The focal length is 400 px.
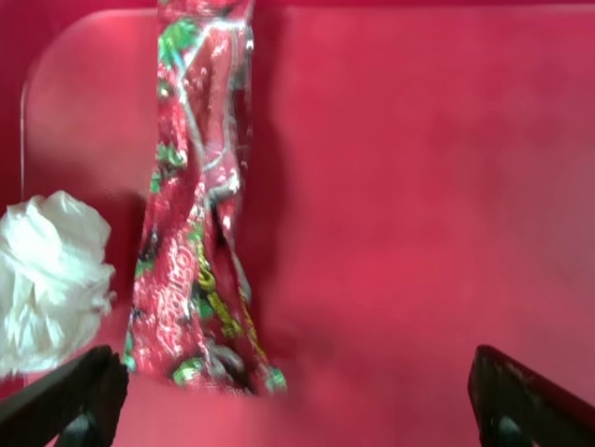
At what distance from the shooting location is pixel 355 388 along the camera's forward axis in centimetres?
14.0

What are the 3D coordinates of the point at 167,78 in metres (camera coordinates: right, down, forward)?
(-0.040, -0.045, 0.125)

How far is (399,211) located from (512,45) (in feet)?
0.219

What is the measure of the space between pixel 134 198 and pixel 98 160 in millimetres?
19

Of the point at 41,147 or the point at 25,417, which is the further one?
the point at 41,147

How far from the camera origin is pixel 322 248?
0.139 meters

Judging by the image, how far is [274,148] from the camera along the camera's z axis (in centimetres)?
13.9

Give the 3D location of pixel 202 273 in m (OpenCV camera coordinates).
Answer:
(-0.029, 0.015, 0.122)

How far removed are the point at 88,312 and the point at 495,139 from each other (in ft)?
0.470

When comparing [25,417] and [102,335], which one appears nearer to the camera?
[25,417]

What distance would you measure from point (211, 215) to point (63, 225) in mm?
42

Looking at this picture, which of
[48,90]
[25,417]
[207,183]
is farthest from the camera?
[48,90]

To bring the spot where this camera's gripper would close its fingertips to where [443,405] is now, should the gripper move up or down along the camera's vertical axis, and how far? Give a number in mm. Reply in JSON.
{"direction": "down", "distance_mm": 29}

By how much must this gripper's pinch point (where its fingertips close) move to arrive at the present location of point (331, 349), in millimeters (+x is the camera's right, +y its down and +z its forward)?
(13, 10, 45)

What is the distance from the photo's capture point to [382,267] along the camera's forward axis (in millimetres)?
138

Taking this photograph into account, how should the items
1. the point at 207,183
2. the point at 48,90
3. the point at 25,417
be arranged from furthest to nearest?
the point at 48,90 > the point at 207,183 > the point at 25,417

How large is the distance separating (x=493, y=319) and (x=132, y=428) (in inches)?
5.28

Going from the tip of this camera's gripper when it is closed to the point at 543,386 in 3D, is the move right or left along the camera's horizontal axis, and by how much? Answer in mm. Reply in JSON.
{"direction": "right", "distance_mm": 45}

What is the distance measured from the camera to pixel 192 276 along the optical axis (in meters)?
0.124

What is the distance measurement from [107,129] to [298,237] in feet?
0.254

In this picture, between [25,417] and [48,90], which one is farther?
[48,90]

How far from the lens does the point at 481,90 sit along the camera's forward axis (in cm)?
13.5

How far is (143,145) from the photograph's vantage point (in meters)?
0.141

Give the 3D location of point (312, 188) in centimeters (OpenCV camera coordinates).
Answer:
(0.5, -1.2, 13.9)

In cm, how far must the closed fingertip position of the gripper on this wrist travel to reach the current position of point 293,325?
4.5

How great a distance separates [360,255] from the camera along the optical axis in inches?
5.45

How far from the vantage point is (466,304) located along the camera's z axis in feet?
0.450
